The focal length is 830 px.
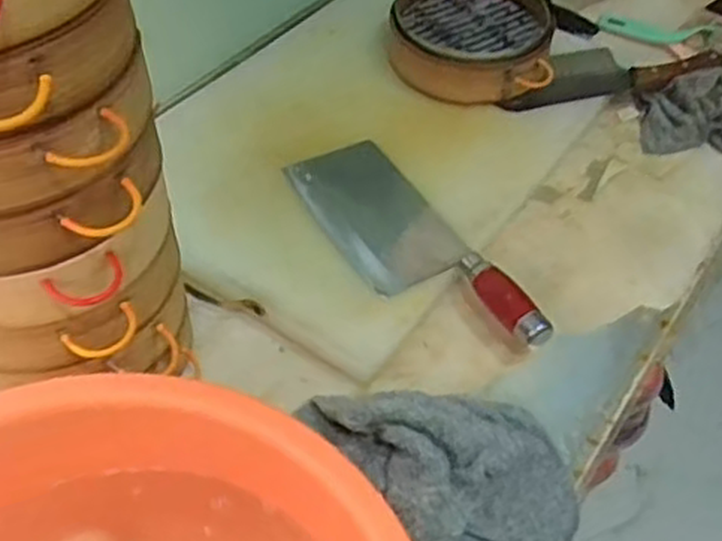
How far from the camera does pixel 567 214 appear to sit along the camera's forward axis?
80.8cm

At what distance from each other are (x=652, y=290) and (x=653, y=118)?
0.813 ft

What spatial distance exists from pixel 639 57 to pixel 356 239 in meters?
0.471

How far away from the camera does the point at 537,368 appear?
2.223ft

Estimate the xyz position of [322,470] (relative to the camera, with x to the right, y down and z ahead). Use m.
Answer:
(-0.022, 0.113, 0.470)

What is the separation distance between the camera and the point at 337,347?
2.207 feet

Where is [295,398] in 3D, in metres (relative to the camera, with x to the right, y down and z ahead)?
(-0.051, 0.100, 0.652)

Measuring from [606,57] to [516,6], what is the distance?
0.126m

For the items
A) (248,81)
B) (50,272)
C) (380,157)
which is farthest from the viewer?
(248,81)

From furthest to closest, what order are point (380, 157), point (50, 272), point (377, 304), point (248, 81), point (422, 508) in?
point (248, 81) > point (380, 157) > point (377, 304) > point (422, 508) > point (50, 272)

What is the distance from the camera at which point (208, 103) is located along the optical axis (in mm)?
848

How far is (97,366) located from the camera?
1.834 feet

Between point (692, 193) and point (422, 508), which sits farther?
point (692, 193)

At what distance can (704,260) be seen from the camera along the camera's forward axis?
770 millimetres

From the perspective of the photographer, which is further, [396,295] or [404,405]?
[396,295]

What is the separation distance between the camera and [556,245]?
781mm

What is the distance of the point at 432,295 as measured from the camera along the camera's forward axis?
2.333 feet

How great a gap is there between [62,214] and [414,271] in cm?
33.1

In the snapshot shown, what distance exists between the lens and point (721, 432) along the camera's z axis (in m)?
1.445

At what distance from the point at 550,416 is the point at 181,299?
30.3cm

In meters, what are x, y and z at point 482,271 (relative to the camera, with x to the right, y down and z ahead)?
(0.103, 0.001, 0.701)

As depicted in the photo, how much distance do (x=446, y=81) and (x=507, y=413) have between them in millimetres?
385

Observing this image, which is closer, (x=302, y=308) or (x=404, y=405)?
(x=404, y=405)
